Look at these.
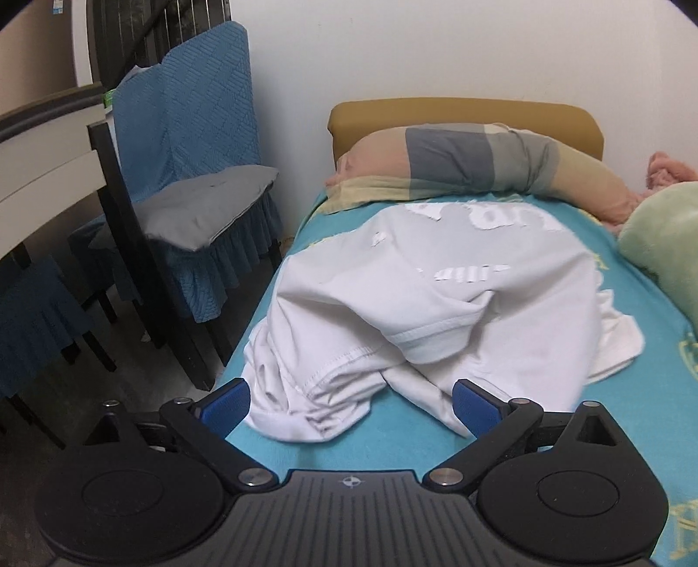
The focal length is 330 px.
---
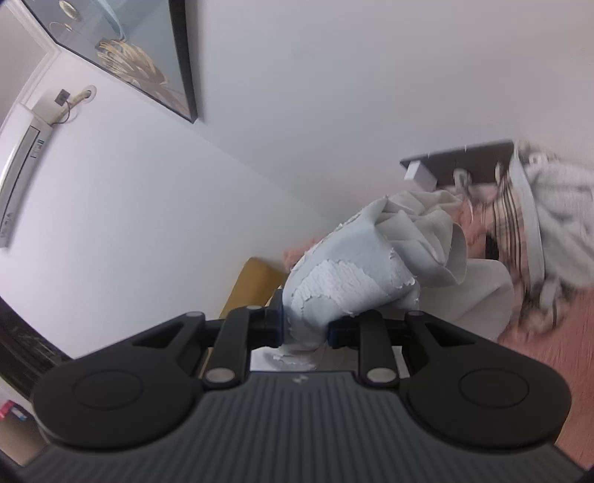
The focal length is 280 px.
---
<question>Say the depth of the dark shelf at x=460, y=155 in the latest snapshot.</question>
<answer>Maybe 38.1 cm.</answer>
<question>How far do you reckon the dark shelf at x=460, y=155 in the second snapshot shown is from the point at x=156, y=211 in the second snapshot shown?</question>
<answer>Roughly 130.0 cm in a straight line.</answer>
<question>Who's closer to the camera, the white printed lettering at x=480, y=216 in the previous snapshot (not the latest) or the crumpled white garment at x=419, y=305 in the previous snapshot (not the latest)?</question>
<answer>The crumpled white garment sits closer.</answer>
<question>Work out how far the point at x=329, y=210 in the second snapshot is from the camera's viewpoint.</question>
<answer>I'd say 119.3 cm.</answer>
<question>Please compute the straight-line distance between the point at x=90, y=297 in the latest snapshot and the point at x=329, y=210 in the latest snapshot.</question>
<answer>Roughly 135.4 cm.</answer>
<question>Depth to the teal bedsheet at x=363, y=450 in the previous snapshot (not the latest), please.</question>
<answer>That's 20.7 cm.</answer>
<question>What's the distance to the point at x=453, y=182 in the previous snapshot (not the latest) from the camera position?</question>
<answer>54.4 cm from the camera.</answer>
